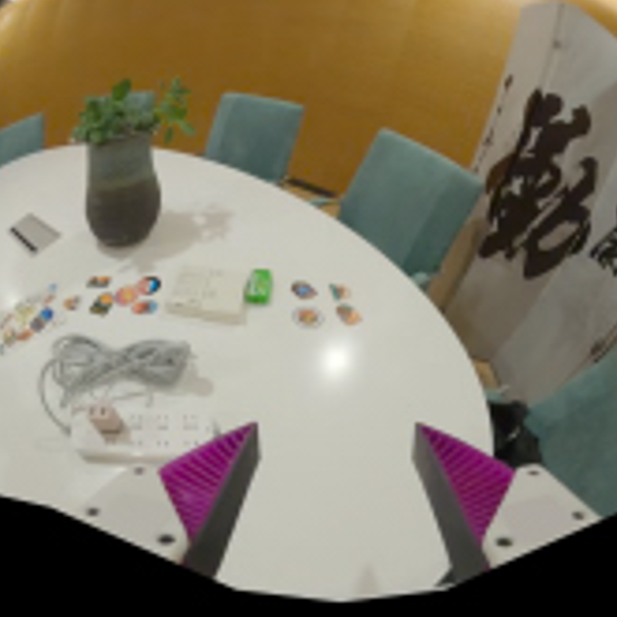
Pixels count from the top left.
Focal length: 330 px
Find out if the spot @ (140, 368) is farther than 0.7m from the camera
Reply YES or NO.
NO
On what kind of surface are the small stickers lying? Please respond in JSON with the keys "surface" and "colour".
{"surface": "table", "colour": "white"}
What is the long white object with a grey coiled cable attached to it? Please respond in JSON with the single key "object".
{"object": "power strip"}
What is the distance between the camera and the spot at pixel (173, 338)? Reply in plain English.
0.550m or so.
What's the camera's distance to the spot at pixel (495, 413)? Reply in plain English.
That's 0.681m.
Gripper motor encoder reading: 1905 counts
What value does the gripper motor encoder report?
The gripper motor encoder reports 1905 counts.
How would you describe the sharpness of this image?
Slightly blurry, low resolution
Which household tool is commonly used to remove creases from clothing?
An iron
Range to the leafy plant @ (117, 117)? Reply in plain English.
Roughly 0.496m.
